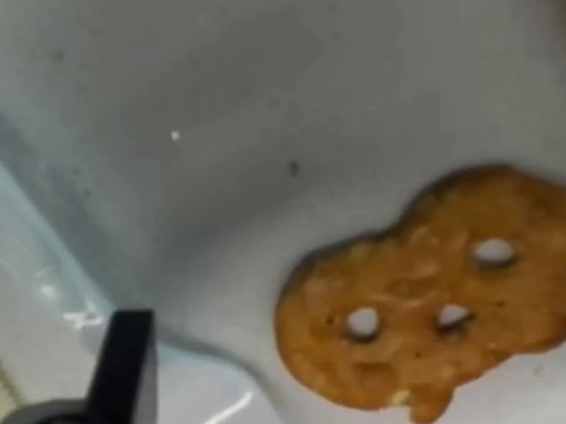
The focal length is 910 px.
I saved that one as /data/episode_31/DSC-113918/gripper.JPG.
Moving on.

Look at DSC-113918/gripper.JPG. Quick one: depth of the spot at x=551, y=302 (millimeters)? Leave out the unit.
168
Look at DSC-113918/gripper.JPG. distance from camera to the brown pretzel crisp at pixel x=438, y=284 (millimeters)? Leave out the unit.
166
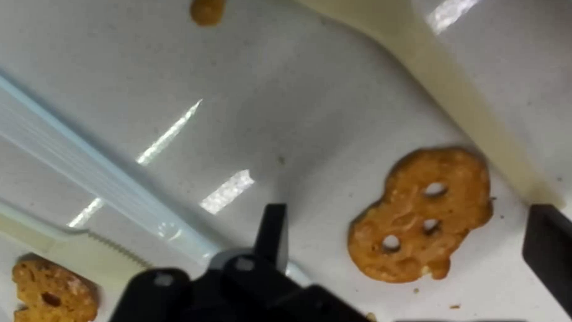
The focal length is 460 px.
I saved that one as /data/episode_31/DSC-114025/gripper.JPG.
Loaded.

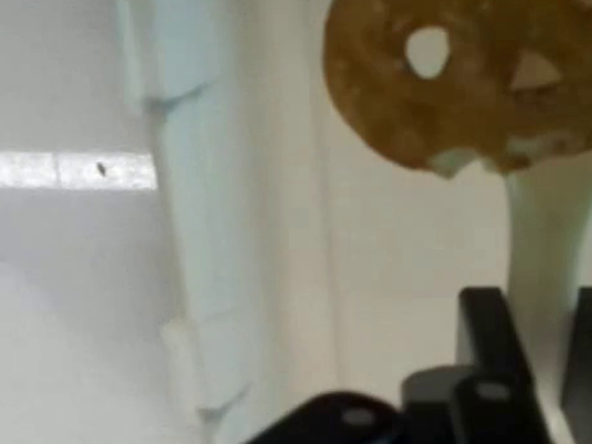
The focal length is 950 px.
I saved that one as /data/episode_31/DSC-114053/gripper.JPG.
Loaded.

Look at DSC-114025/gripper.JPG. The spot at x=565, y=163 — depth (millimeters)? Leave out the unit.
153
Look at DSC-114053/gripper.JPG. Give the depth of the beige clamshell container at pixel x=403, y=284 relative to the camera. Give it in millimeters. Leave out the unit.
264
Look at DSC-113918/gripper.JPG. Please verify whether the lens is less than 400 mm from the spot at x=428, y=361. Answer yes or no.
yes
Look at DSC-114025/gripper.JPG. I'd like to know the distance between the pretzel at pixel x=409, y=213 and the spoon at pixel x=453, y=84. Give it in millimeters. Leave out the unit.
49
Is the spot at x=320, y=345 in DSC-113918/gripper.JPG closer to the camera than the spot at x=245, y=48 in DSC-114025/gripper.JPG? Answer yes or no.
no
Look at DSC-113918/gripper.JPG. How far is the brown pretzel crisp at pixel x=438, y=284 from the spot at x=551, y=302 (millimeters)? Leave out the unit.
21
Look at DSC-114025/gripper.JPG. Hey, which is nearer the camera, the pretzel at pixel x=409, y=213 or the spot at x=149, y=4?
spot at x=149, y=4
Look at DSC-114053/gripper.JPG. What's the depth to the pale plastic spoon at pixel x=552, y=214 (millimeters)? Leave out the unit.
156
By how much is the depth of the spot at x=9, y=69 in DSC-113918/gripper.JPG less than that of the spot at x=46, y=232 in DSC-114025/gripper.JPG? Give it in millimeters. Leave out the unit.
27
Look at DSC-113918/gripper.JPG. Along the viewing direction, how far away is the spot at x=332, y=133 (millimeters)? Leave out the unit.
154
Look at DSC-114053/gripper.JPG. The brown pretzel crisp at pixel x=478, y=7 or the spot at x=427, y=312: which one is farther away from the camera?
spot at x=427, y=312
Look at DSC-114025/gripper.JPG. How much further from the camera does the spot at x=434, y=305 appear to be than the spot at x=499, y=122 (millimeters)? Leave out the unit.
35
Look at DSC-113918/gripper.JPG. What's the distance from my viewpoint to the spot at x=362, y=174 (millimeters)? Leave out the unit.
157
